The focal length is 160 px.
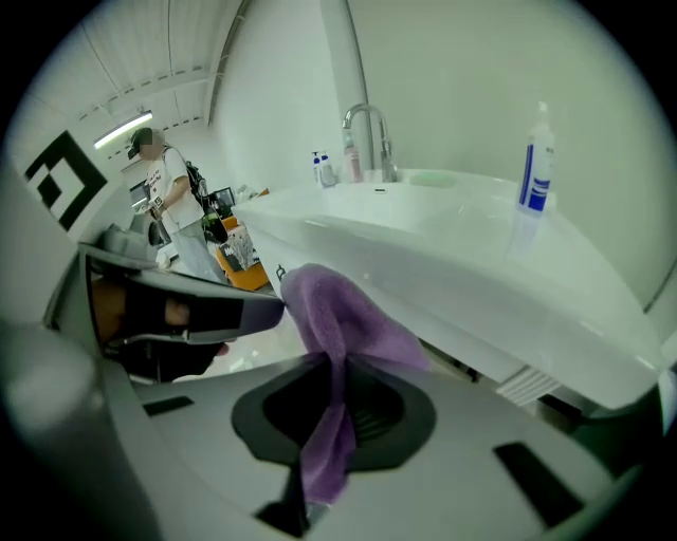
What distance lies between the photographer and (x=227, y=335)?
3.27 inches

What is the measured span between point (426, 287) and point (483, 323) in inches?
1.77

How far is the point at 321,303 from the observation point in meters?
0.10

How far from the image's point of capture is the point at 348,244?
14.4 cm

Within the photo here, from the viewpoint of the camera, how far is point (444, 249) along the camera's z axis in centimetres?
9.1

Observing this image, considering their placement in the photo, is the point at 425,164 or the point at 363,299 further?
the point at 425,164

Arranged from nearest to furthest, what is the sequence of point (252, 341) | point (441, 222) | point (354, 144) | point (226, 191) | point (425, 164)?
point (441, 222), point (354, 144), point (425, 164), point (252, 341), point (226, 191)

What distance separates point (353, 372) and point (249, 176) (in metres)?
2.29

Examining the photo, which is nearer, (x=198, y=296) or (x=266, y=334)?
(x=198, y=296)

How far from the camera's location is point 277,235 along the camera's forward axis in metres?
0.28

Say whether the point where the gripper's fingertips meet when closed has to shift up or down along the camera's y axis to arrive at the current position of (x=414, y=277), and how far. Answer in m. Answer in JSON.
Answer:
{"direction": "up", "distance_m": 0.049}

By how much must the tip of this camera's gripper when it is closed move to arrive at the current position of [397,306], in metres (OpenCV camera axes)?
(0.079, -0.009, 0.085)

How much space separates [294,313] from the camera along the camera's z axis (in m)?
0.12

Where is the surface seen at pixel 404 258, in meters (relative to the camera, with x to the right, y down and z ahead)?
(0.045, -0.010, 0.106)

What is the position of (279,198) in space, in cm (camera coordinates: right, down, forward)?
(-24.6, -30.5, 59.9)

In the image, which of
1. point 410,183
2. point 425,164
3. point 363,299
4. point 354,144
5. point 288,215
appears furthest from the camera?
point 425,164

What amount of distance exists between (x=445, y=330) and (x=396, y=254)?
114mm

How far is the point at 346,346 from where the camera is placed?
10.3 cm

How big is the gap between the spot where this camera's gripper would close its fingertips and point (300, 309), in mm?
34

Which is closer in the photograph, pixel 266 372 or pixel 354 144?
pixel 266 372

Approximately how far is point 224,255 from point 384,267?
113.3cm

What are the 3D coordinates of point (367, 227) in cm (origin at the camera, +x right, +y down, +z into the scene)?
(2.4, -3.9, 13.4)

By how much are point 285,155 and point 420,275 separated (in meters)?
1.26

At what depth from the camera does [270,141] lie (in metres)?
0.98

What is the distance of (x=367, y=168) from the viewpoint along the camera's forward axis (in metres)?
0.73

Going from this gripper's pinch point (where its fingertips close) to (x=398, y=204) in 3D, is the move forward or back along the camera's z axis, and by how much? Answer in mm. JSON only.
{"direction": "forward", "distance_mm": 348}

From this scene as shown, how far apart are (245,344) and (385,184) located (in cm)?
125.6
